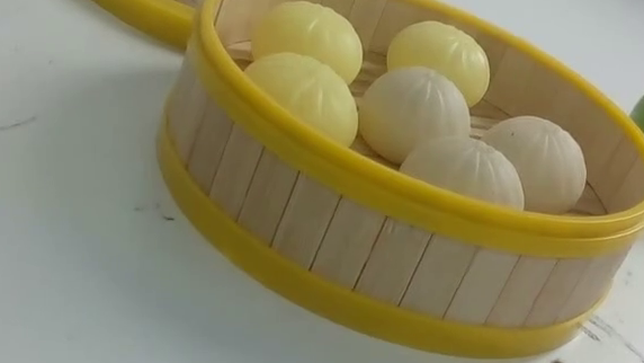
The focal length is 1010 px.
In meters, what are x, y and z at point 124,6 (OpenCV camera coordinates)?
(-0.107, -0.095, 0.548)

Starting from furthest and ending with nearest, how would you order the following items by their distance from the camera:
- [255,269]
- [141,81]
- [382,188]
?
[141,81]
[255,269]
[382,188]

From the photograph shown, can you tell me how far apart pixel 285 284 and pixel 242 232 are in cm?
2.7

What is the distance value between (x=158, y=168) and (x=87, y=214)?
0.053 m

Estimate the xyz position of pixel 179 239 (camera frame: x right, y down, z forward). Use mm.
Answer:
(-57, 23, 402)

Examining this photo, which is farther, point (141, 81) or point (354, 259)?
point (141, 81)

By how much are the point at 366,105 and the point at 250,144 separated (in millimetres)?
94

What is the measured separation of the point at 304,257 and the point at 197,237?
0.049 meters

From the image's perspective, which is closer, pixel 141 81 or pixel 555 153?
pixel 555 153

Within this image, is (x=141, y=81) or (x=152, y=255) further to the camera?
(x=141, y=81)

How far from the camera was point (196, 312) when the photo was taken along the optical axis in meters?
0.367

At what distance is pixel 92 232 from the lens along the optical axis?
38.6cm

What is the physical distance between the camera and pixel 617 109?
0.507 metres

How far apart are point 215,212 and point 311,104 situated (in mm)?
59

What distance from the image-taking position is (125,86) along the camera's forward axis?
492 millimetres

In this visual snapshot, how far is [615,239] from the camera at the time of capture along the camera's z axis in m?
0.403

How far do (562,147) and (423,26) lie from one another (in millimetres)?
104

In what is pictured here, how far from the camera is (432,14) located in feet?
1.832

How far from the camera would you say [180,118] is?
1.403 ft

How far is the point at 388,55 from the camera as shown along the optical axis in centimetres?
53.4

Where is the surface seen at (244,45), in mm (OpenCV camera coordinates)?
(-38, -66, 494)

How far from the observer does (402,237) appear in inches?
14.62

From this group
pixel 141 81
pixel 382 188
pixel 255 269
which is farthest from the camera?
pixel 141 81
